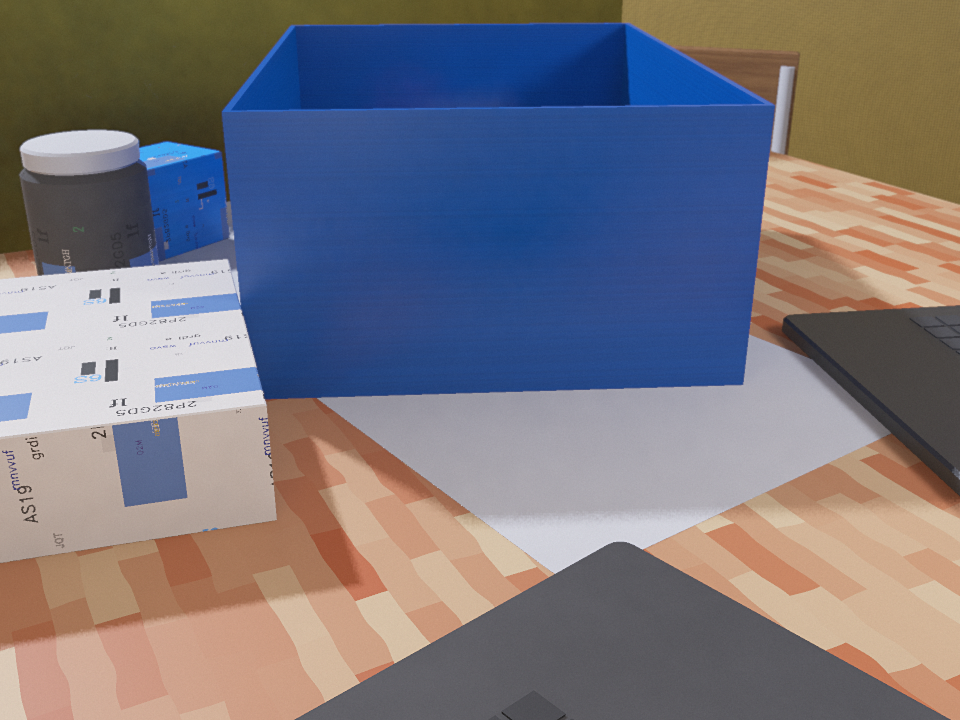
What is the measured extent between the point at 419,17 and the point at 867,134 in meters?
2.783

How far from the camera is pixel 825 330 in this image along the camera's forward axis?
69.9 centimetres

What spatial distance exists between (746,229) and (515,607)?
0.288m

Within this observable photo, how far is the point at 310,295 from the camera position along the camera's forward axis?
60.5 centimetres

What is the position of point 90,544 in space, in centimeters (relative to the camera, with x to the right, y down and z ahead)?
(-17.9, 8.5, 48.4)

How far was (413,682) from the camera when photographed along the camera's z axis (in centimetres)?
38.6

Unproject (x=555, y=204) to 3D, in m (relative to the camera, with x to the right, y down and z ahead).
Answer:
(0.042, -0.087, 0.593)

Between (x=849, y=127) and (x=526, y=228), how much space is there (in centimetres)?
343.2

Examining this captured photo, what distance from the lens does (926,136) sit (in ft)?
11.878

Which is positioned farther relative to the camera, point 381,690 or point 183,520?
point 183,520

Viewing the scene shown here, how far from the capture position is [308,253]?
595 millimetres

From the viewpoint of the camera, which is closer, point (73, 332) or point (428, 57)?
point (73, 332)

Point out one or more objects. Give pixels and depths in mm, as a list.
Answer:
- jar [87,202]: 712 mm

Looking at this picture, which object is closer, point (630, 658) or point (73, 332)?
point (630, 658)

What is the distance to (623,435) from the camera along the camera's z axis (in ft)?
1.929

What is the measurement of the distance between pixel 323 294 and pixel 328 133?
9.3cm

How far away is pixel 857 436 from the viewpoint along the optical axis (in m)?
0.587

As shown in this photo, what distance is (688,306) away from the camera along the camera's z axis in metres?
0.624
